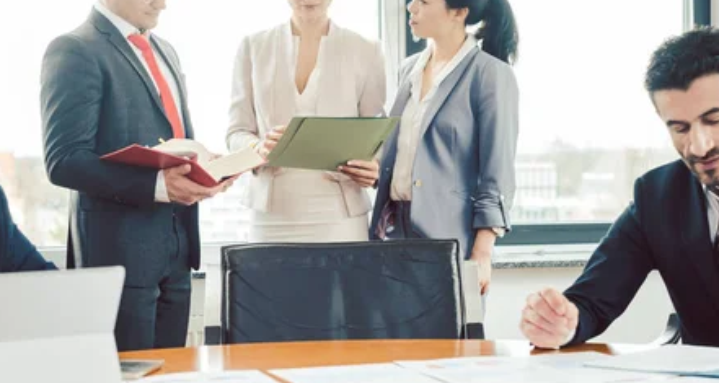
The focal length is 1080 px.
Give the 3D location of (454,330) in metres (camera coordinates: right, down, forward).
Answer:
(0.20, 0.29, 2.24)

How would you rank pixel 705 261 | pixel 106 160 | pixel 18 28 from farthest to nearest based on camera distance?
pixel 18 28, pixel 106 160, pixel 705 261

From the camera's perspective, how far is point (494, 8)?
3.33 meters

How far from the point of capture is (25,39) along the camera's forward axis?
3.90 meters

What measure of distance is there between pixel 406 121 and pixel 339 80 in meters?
0.23

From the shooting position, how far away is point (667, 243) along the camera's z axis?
7.24 ft

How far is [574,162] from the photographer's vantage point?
442cm

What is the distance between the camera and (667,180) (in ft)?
7.45

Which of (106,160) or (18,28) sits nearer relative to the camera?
(106,160)

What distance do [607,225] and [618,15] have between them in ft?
2.82

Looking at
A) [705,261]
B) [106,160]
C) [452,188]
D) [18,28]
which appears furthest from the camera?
[18,28]

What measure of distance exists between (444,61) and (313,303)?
125 cm

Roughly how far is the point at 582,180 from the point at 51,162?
7.93 ft

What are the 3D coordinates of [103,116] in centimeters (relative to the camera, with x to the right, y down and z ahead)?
(-65, -19, 275)

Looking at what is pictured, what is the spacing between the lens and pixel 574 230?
4.41 meters

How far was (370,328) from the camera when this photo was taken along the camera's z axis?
221 cm

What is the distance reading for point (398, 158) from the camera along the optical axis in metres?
3.18

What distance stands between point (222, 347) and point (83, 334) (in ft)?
1.68

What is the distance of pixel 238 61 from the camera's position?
10.7 ft

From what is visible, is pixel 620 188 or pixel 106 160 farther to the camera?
pixel 620 188

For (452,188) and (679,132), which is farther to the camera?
(452,188)

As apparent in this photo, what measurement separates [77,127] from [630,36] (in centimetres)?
258

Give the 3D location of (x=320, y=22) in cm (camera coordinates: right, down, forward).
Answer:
(-12, -50, 319)
